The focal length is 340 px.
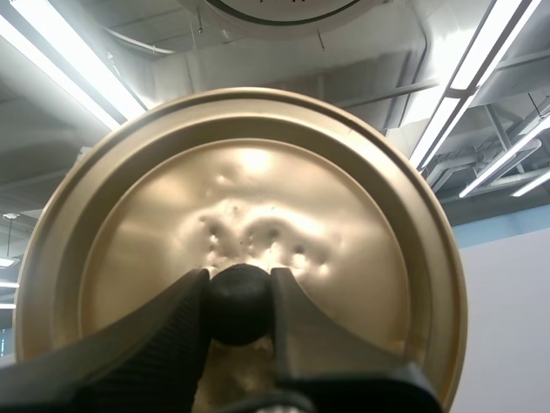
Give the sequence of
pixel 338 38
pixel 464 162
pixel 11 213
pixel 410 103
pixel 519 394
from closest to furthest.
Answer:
1. pixel 519 394
2. pixel 338 38
3. pixel 410 103
4. pixel 11 213
5. pixel 464 162

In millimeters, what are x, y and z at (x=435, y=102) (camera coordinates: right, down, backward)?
(1113, -722, -2308)

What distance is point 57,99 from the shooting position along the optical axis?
1902 mm

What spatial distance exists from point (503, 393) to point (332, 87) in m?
1.90

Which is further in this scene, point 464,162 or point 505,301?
point 464,162

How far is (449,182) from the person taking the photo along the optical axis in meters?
4.38

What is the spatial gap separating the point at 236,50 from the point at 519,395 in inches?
75.74

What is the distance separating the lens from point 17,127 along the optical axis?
206.2 cm

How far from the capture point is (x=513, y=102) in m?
3.08

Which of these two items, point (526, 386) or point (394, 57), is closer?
point (526, 386)

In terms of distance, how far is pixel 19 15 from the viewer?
44.79 inches

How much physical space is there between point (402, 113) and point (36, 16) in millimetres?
2128

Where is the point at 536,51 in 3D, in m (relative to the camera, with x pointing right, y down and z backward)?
(1.562, -0.924, -1.971)

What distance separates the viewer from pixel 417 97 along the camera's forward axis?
2226 millimetres

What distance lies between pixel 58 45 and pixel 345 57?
4.467 feet

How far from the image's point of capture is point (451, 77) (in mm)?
1855

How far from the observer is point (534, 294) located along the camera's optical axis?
0.43 metres

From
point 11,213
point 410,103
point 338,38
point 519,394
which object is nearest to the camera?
point 519,394

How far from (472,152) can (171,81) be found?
3.44 metres

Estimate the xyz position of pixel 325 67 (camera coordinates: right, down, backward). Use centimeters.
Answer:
(28.6, -79.4, -192.0)

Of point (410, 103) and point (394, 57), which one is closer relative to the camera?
point (394, 57)

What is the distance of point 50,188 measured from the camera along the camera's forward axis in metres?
2.71

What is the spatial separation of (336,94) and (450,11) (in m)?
0.72
